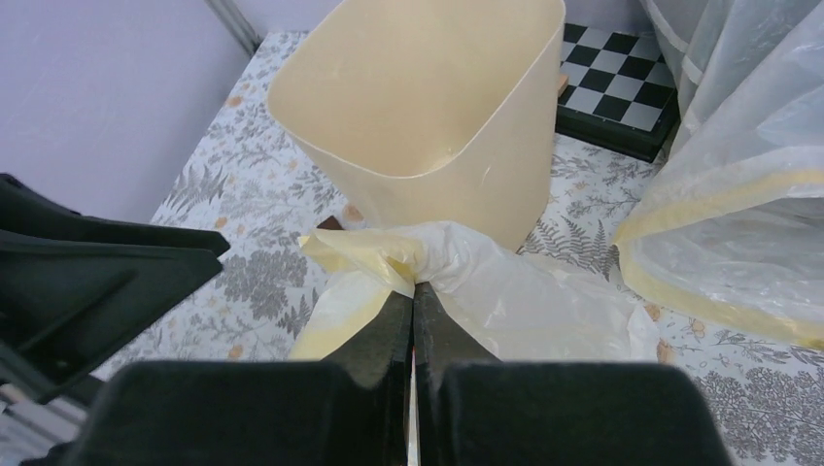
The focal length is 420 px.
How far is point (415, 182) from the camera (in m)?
0.27
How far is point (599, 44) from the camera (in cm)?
56.8
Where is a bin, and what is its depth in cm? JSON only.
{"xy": [413, 89], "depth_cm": 48.6}
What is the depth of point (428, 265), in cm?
14.8
